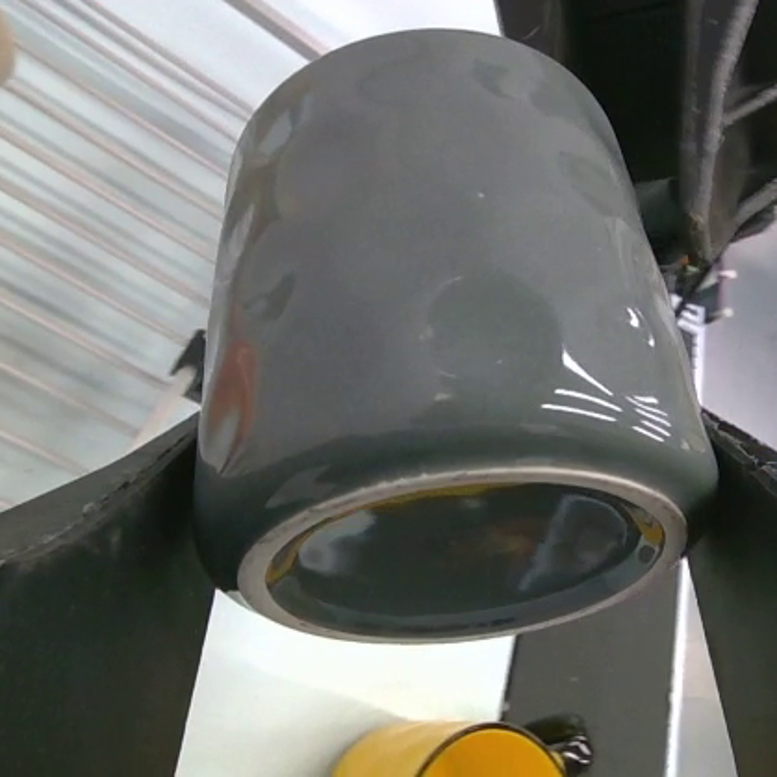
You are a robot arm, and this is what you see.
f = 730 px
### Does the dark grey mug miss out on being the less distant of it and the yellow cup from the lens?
no

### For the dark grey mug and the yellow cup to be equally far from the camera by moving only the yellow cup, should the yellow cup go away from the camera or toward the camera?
toward the camera

